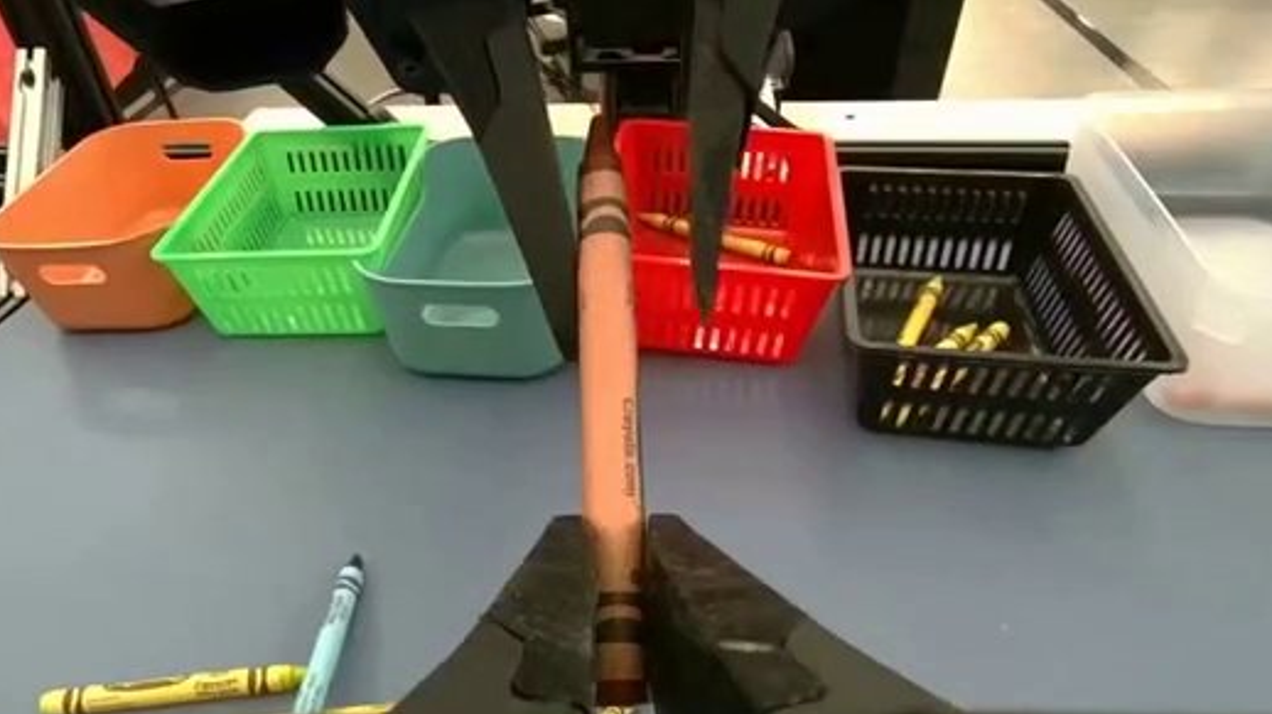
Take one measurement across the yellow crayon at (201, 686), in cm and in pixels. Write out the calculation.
Real span ≈ 8.6 cm
Endpoints: (39, 705), (303, 675)
Apparent span = √((303 - 39)² + (705 - 675)²) = 266 px
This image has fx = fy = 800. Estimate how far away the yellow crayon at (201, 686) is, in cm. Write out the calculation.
Distance from the camera = focal length × real span / apparent span = 800 × 8.6 / 266 = 25.9 cm
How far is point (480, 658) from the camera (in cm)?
6.8
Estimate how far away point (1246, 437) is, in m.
0.318
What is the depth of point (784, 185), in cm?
43.9
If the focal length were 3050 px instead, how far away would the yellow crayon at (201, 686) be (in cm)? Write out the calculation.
Distance from the camera = focal length × real span / apparent span = 3050 × 8.6 / 266 = 98.6 cm
